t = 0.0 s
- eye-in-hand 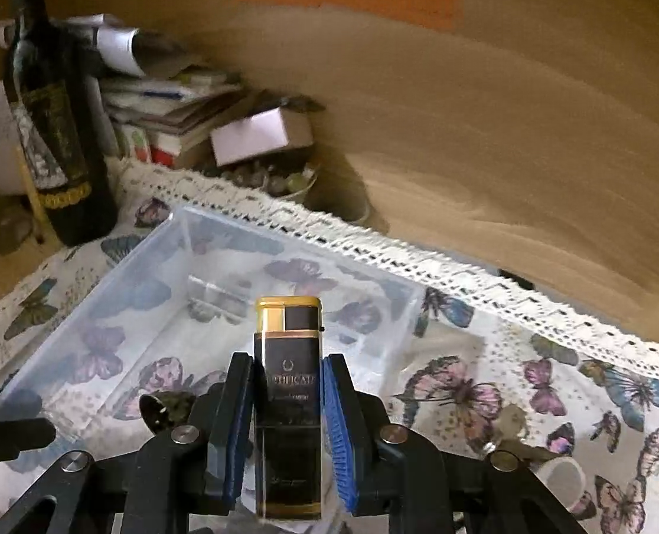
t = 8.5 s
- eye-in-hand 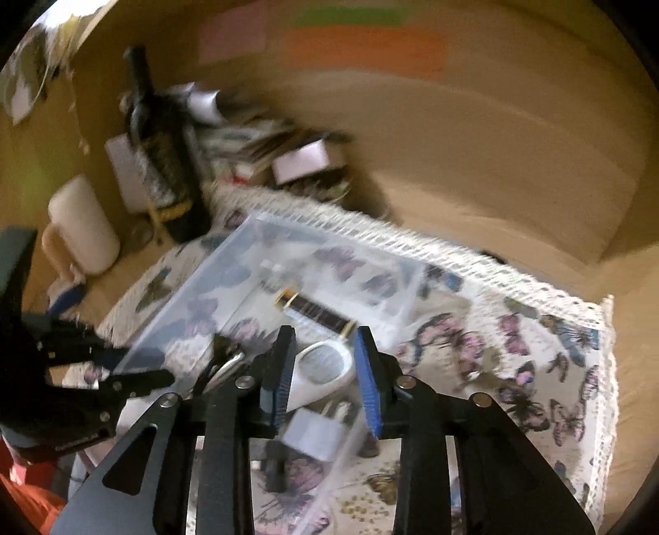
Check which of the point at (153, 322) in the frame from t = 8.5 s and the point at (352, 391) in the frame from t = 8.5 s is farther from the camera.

the point at (352, 391) in the frame from t = 8.5 s

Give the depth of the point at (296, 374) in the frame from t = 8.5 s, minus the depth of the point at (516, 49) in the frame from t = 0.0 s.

-6.7 cm

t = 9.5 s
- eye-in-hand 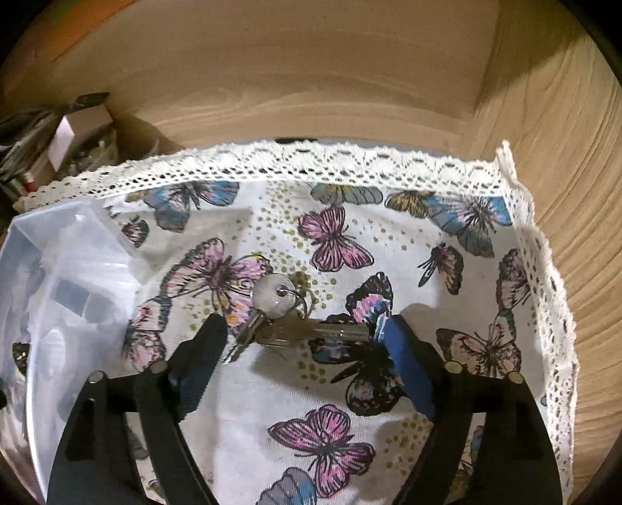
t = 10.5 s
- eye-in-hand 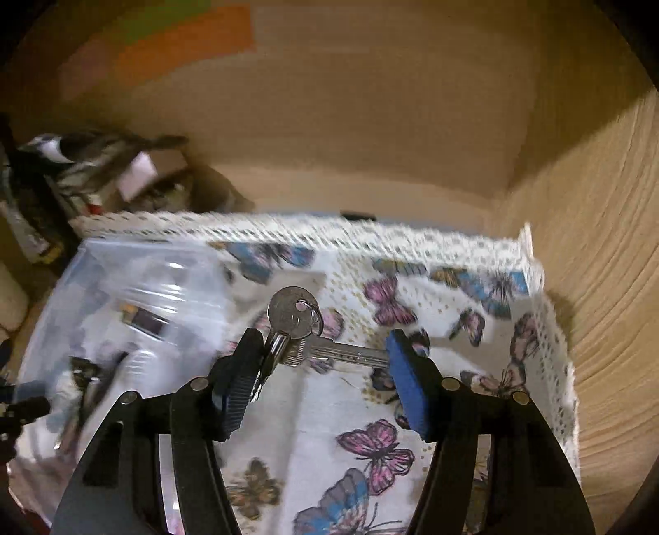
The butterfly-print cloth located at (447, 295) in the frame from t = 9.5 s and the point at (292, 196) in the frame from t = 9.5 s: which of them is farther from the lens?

the point at (292, 196) in the frame from t = 9.5 s

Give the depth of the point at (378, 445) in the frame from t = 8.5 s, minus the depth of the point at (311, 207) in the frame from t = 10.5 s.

-17.6 cm

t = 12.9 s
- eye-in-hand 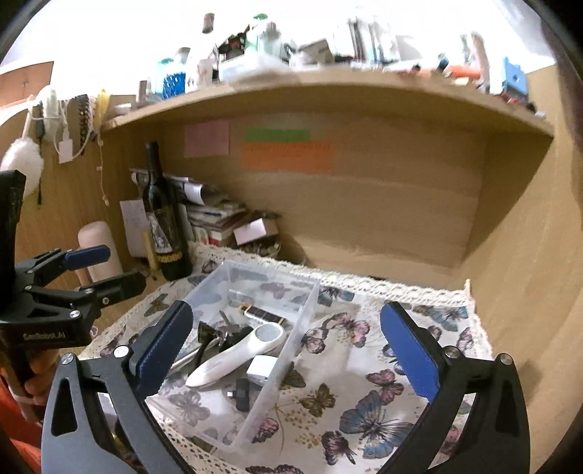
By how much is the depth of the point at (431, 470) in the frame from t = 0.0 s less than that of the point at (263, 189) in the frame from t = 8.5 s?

23.6 cm

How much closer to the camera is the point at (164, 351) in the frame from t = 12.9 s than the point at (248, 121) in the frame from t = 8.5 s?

21.8 cm

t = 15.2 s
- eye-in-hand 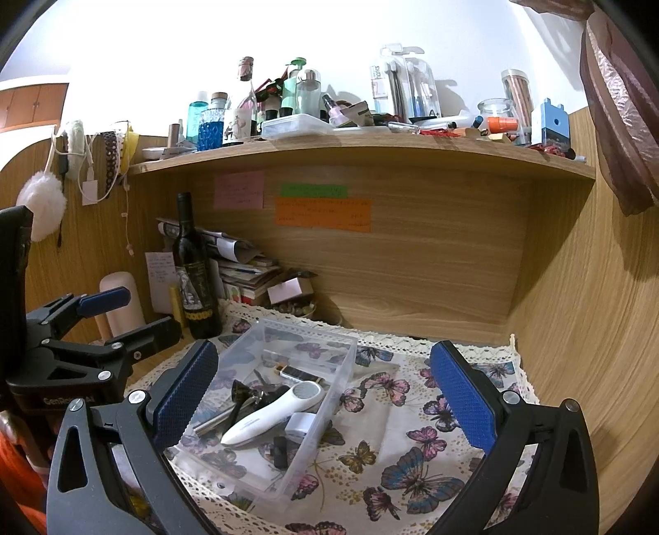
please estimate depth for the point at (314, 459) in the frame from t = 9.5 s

9.0 cm

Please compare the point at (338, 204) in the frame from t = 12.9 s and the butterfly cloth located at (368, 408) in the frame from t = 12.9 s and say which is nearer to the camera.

the butterfly cloth located at (368, 408) in the frame from t = 12.9 s

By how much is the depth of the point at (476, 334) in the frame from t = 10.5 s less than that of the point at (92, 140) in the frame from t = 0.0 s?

6.6 cm

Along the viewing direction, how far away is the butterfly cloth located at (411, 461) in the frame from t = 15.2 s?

22.3 cm

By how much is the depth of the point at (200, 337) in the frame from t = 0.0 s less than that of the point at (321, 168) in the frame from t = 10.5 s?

5.8 cm

